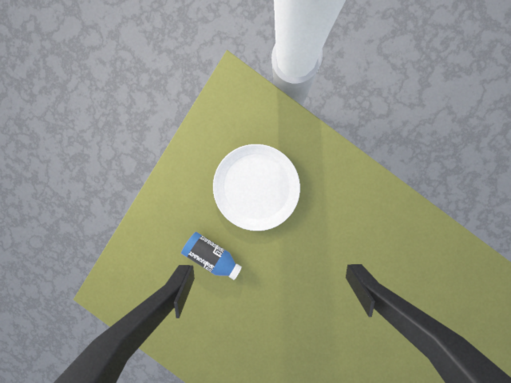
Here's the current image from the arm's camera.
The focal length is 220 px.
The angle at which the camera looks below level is 79°.
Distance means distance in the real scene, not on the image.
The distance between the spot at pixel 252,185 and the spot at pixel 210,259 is 17.1cm.
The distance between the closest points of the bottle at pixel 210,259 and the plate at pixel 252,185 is 6.1cm.
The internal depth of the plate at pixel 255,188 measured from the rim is 1.7cm.
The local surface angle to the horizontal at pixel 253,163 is 0°.
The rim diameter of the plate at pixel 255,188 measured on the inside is 16.9cm.
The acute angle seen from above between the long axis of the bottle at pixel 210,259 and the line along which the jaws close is 32°.
